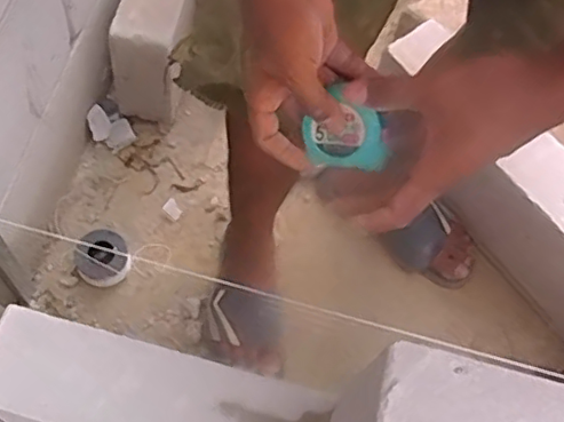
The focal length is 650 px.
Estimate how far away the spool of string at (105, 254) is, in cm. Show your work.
Endpoints: (102, 228), (102, 288)
Physical size ≈ 9.7 cm
Apparent size = 288 − 228 = 60 px
Distance = focal length × physical size ÷ apparent size = 650 × 9.7 ÷ 60 = 105.1 cm
